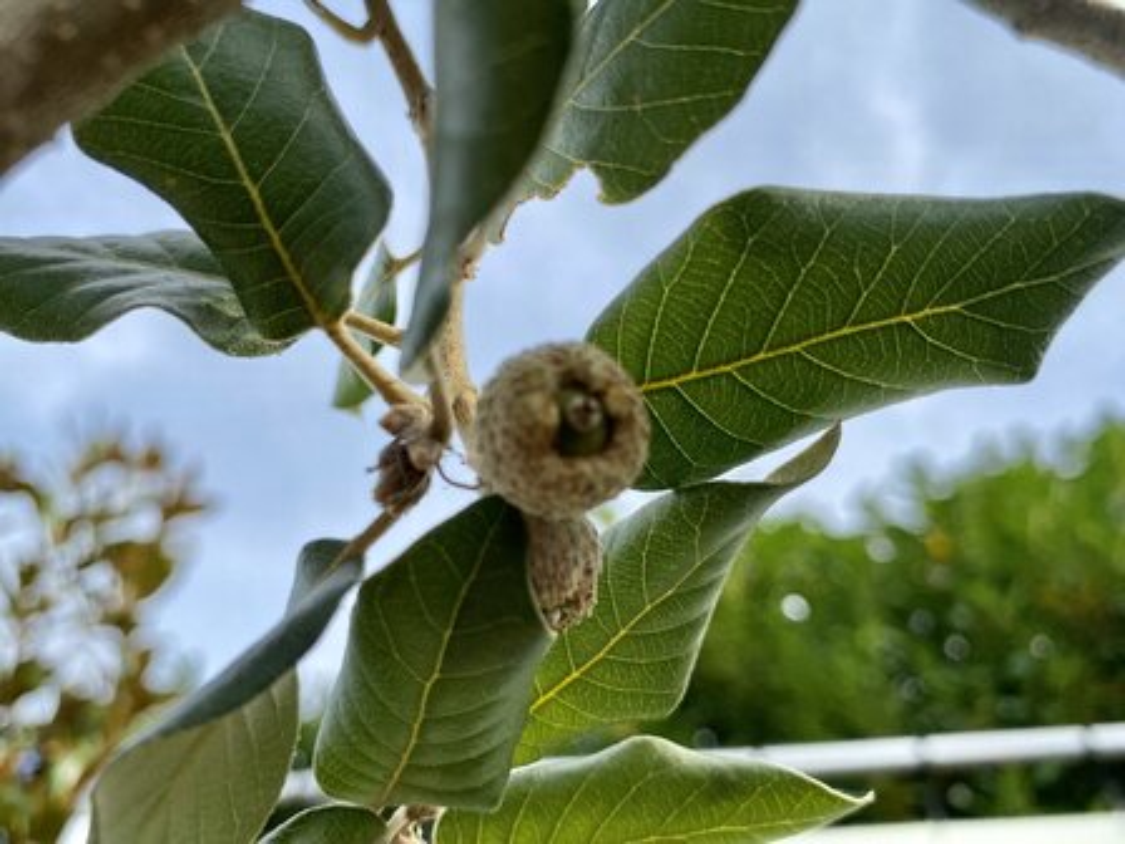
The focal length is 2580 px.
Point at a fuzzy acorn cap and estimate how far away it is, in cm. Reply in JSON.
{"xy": [561, 430], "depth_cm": 20.0}
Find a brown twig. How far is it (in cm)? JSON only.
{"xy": [372, 367], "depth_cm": 21.8}
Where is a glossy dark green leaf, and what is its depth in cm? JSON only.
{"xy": [654, 606], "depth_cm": 24.5}
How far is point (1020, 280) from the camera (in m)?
0.229
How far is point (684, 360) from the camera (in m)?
0.232
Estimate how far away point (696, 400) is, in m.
0.231
